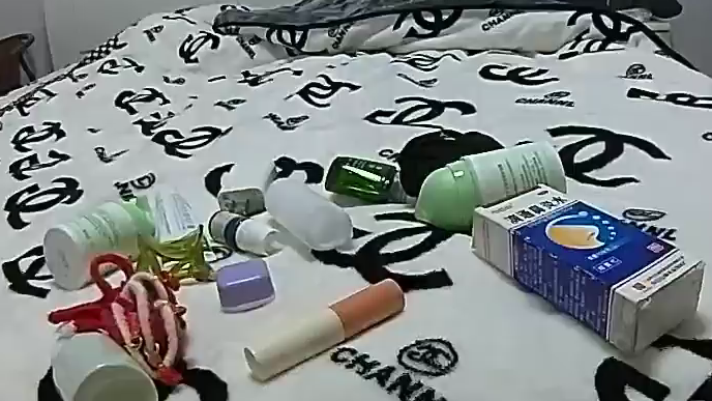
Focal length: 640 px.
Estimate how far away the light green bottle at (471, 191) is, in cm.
40.0
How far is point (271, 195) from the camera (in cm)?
46.0
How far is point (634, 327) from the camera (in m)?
0.26
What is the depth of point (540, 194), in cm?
34.8
